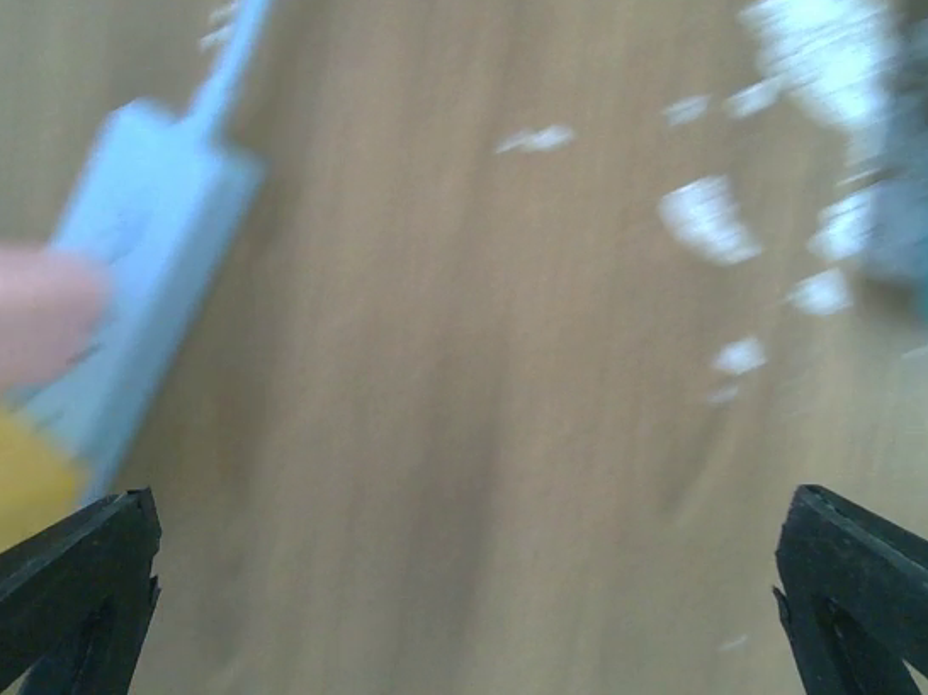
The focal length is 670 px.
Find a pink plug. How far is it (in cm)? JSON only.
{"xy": [7, 311], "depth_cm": 18.5}
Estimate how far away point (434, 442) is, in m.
0.214
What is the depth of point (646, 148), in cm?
19.3
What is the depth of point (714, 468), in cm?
19.1
